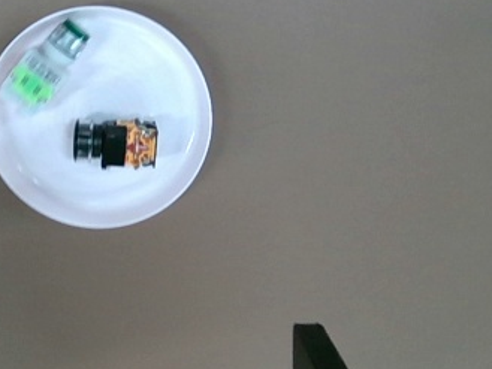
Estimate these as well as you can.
Operator: What is the distance between the camera and the pink plate near (127, 193)?
Robot: 49.9 cm.
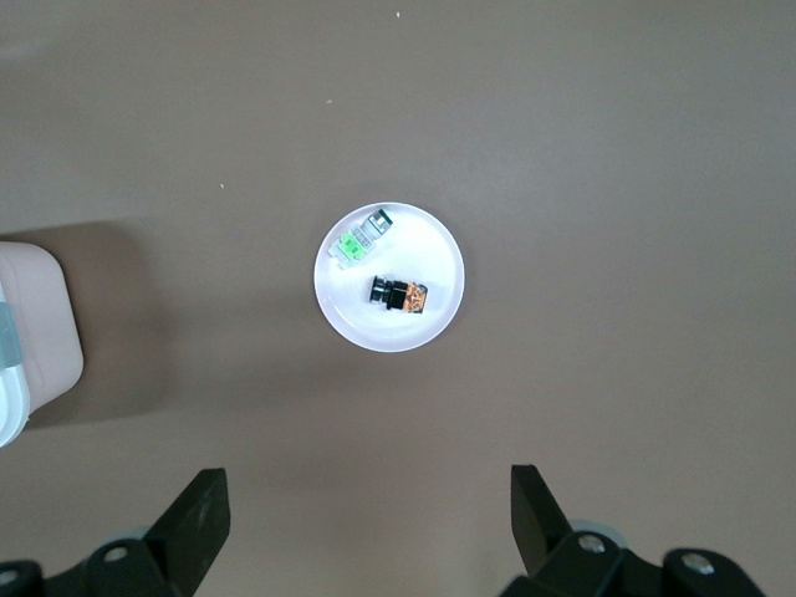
Operator: What is the distance between the camera and the orange switch?
Robot: 58.4 cm.
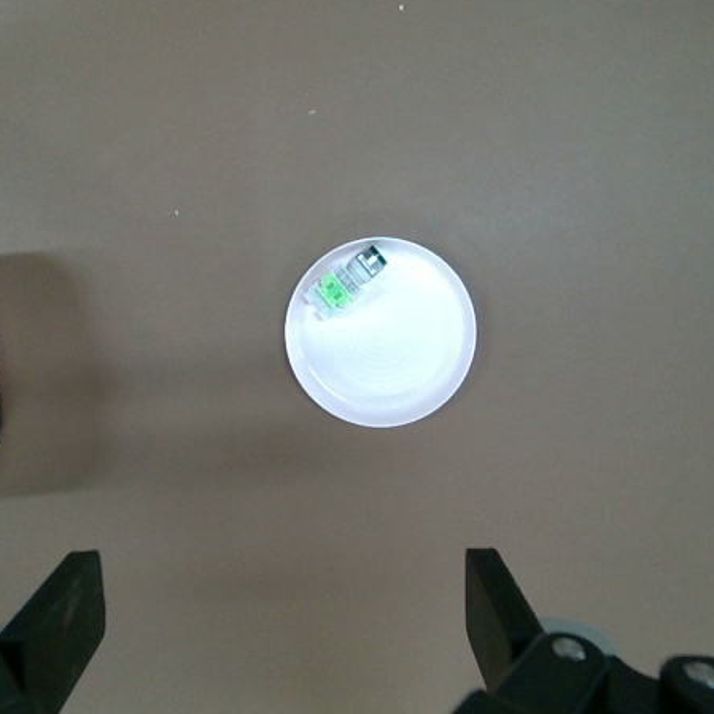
Operator: What is the distance between the camera and the green component?
Robot: 58.4 cm.
